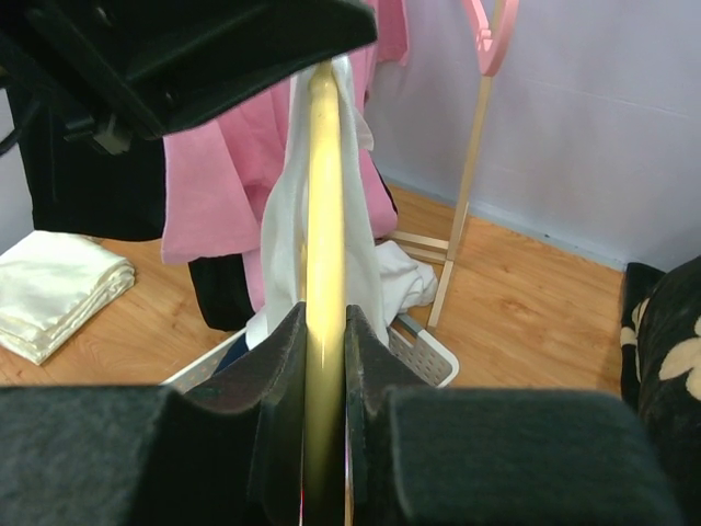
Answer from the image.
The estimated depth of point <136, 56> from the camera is 13.0 cm.
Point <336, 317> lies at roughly 12.2 cm from the camera.
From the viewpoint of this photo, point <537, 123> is 62.2 cm away.
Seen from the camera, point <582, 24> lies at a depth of 51.5 cm.
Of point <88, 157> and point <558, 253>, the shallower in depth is point <88, 157>.
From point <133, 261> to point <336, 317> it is 68.6 cm.
